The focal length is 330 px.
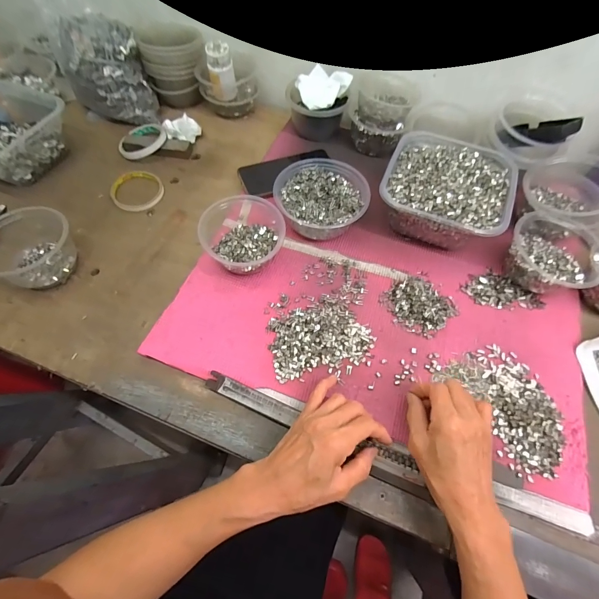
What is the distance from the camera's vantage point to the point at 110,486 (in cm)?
59.4

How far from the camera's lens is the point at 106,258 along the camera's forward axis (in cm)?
48.1

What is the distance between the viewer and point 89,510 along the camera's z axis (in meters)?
0.531

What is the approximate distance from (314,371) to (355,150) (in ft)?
1.378

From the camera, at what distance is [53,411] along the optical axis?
2.641ft

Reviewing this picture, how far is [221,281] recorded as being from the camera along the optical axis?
0.455 meters

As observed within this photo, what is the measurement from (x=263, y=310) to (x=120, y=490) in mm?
481

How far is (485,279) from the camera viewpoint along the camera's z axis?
1.512 ft

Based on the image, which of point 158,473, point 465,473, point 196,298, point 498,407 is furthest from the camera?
point 158,473

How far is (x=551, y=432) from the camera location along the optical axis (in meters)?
0.360

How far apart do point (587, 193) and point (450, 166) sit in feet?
0.719

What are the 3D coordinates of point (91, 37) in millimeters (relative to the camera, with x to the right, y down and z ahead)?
(-349, -439, 546)

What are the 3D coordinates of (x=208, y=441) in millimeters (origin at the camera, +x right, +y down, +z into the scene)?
(-104, 164, 374)

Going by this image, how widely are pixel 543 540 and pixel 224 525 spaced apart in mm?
318

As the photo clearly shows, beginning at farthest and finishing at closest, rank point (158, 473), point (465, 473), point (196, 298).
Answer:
point (158, 473), point (196, 298), point (465, 473)

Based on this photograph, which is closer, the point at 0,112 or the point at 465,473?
the point at 465,473

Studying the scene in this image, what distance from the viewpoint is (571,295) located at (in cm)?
45.7

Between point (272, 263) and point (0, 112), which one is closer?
point (272, 263)

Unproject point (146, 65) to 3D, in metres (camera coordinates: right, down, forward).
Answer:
(-0.282, -0.431, 0.599)

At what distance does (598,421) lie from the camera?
0.385m

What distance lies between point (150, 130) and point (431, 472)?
0.706 meters

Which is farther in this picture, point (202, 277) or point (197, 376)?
point (202, 277)

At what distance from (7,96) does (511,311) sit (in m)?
0.890
